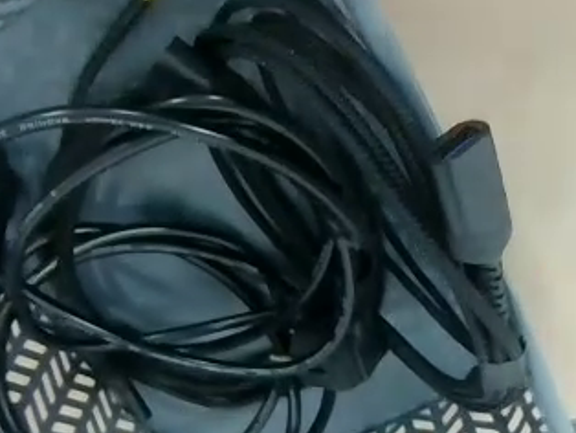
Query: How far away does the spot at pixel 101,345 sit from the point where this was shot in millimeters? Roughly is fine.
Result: 319
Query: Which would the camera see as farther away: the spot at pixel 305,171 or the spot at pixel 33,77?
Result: spot at pixel 33,77
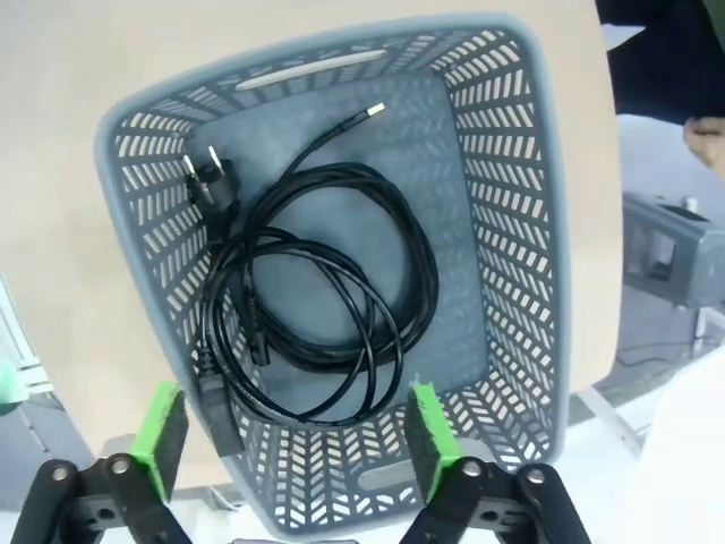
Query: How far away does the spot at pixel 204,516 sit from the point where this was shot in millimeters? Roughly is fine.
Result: 1323
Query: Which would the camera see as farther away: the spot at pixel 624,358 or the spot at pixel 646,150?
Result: spot at pixel 624,358
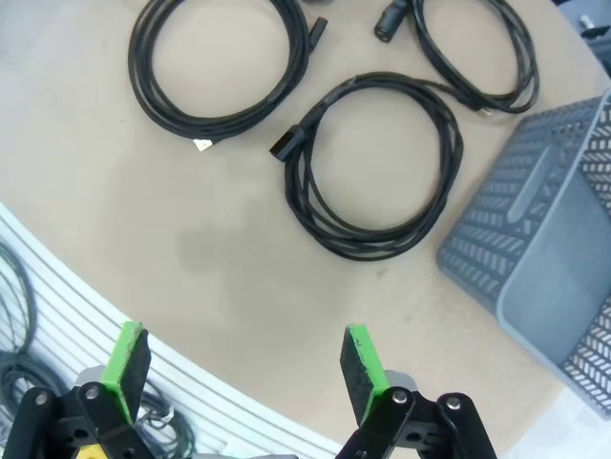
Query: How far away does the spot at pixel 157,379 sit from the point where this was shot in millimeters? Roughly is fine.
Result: 488
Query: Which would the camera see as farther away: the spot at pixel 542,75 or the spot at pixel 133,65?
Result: spot at pixel 542,75
